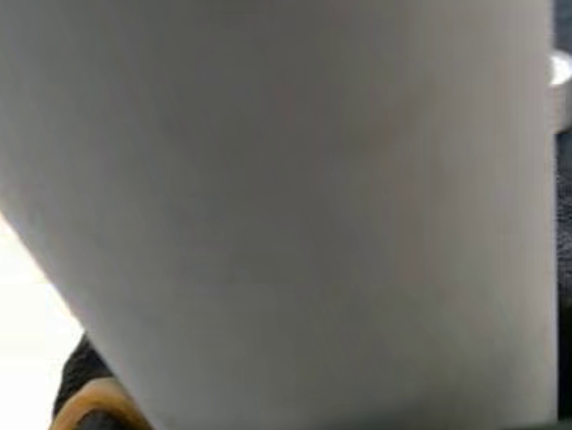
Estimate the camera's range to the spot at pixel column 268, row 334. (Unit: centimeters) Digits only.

5.8

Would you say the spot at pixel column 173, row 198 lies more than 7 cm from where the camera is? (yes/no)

no

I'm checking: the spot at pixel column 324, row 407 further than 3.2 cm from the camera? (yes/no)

yes

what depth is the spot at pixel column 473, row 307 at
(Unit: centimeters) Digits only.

6.2

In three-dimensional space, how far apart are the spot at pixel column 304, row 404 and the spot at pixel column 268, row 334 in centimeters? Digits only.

1.1

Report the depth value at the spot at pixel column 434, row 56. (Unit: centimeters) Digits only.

4.6

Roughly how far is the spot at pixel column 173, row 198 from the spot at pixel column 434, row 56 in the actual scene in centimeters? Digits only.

2.2

